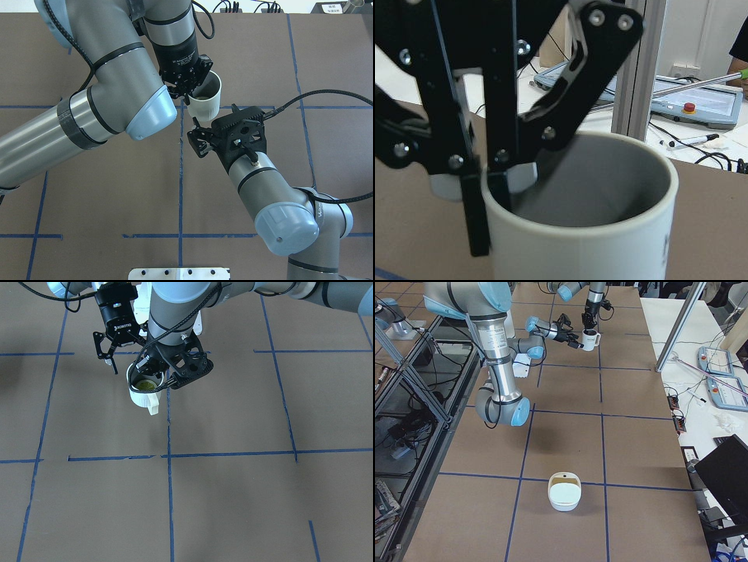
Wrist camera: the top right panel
[request] what depth is the cup at 577,266 at
(in centimeters) Number only.
[reply] 13.7
[request] Guess how far the surface at 738,259 is from the lens. (in centimeters) Number only.
[reply] 50.6
[request] Tell me how far into the scene the surface at 654,67 sits, measured from the camera. (in centimeters) Number only.
[reply] 60.6
[request] Find the depth of the surface at 677,57. (in centimeters) Number only.
[reply] 247.8
[request] Which is nearer in depth, the surface at 515,130 or the surface at 425,253?
[reply] surface at 515,130
